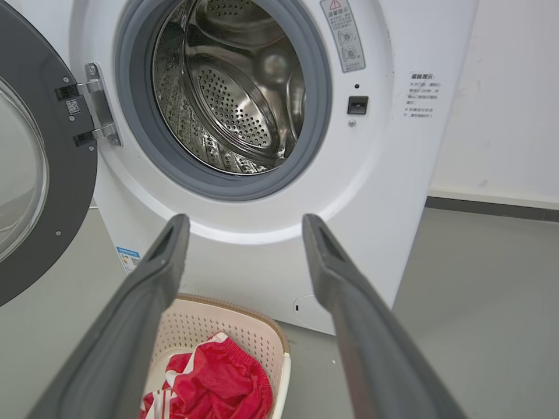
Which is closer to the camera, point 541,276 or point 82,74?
point 82,74

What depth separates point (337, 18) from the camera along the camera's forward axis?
0.322 m

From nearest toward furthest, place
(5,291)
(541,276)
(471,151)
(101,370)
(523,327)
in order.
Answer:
(101,370)
(5,291)
(523,327)
(541,276)
(471,151)

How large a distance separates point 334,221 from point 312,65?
0.216 m

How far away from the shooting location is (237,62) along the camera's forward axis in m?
0.725

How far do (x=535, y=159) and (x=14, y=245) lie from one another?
124.1 cm

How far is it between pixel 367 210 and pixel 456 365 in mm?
406

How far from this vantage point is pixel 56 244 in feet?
1.484

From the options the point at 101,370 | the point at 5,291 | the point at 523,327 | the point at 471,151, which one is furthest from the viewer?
the point at 471,151

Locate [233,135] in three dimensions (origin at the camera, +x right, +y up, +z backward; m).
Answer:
(-0.134, 0.213, -0.814)

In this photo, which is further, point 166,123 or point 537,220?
point 537,220

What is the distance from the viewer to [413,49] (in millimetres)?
308

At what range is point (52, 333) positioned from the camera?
612mm

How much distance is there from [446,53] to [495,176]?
0.776m

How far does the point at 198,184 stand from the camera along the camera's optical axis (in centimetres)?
50.3

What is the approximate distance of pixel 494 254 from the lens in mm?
846

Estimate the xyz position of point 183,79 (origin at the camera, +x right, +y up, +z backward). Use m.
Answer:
(-0.261, 0.354, -0.749)

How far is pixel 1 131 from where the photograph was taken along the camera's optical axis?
0.342 metres

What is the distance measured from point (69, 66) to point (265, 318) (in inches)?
20.61

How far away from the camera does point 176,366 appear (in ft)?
1.567

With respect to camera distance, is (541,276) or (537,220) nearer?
(541,276)

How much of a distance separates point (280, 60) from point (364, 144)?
447 millimetres

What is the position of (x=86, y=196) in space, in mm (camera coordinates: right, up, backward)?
(-341, 22, -466)
